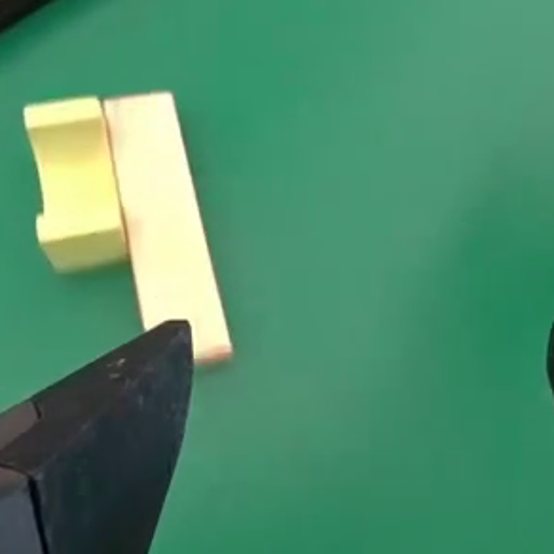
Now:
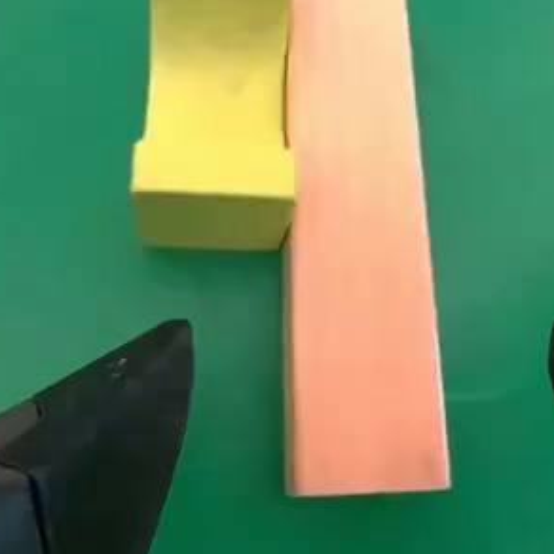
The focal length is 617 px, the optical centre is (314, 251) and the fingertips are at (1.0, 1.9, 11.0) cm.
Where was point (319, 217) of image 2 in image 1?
[142, 236]
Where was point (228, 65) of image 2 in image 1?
[80, 168]
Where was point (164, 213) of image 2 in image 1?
[60, 251]
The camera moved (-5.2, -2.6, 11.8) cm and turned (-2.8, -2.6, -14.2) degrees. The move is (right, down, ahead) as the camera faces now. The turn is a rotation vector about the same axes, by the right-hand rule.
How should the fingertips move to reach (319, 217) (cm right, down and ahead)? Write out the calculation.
Match in image 1: (142, 236)
Lens distortion: small
Without the rotation = (142, 236) rotated by (2.8, 2.6, 14.2) degrees = (183, 168)
Parallax in x = 183 − 319 = -136 px
Pixels from centre = 183 − 314 = -131 px
Depth = (focal length × move right − pixels from centre × move ahead) / parallax = (617 × (-5.2) − (-131) × 11.8) / (-136) = (-3208.4 − (-1545.8)) / (-136) = -1662.6 / (-136) = 12.2 cm
Right of the camera = (x − centre x) × depth / focal length = (319 − 314) × 12.2 / 617 = 0.1 cm
Down from the camera = (y − centre y) × depth / focal length = (217 − 251) × 12.2 / 617 = -0.7 cm
Offset = (right, down, depth) − fingertips = (0.1, -0.7, 12.2) − (1.0, 1.9, 11.0) = (-0.9, -2.6, 1.2) cm
If I closed now, would that point be between the fingertips? no
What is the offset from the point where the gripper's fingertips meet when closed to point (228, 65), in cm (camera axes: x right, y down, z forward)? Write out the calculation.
Match in image 1: (80, 168)
Lens distortion: small
Without the rotation = (80, 168) rotated by (2.8, 2.6, 14.2) degrees = (140, 88)
Parallax in x = 140 − 228 = -88 px
Pixels from centre = 140 − 314 = -174 px
Depth = (focal length × move right − pixels from centre × move ahead) / parallax = (617 × (-5.2) − (-174) × 11.8) / (-88) = (-3208.4 − (-2053.2)) / (-88) = -1155.2 / (-88) = 13.1 cm
Right of the camera = (x − centre x) × depth / focal length = (228 − 314) × 13.1 / 617 = -1.8 cm
Down from the camera = (y − centre y) × depth / focal length = (65 − 251) × 13.1 / 617 = -3.9 cm
Offset = (right, down, depth) − fingertips = (-1.8, -3.9, 13.1) − (1.0, 1.9, 11.0) = (-2.8, -5.8, 2.1) cm
If I closed now, would that point be between the fingertips? no
